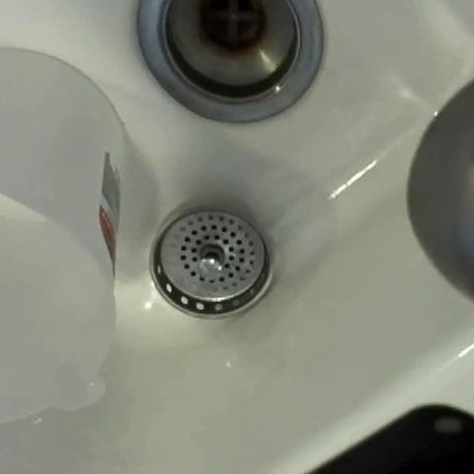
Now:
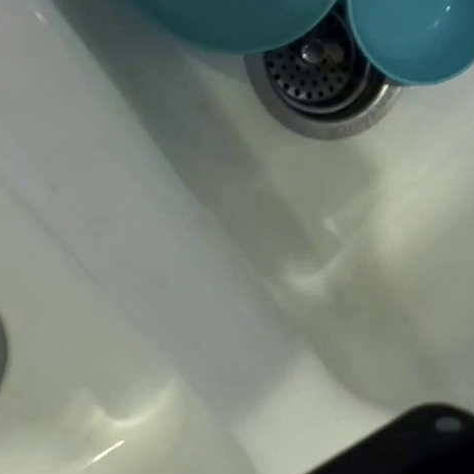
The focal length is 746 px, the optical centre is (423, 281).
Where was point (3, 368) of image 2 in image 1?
[322, 49]
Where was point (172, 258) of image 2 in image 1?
out of view
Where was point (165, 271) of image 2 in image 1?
out of view
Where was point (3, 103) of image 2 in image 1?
out of view
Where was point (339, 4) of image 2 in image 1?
out of view
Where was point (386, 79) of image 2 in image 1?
out of view
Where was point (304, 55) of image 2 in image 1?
out of view
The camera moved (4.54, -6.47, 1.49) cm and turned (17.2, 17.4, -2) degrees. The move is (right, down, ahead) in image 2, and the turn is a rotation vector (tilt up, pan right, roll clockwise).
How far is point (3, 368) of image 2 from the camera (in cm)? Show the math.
Same point in image 1: (322, 49)
Lens distortion: small
With the camera's turn undone = (322, 49) rotated by (-17.2, -17.4, 2) degrees = (88, 264)
Parallax in y = 264 - 368 = -104 px
Pixels from centre = 264 - 281 = -17 px
Depth = (focal length × move down - pixels from centre × move ahead) / parallax = (746 × (-6.47) - (-17) × 1.49) / (-104) = (-4826.62 - (-25.33)) / (-104) = -4801.29 / (-104) = 46.2 cm
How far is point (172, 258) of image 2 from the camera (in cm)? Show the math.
Same point in image 1: out of view, so can't triangulate
Estimated depth ≈ 31.6 cm
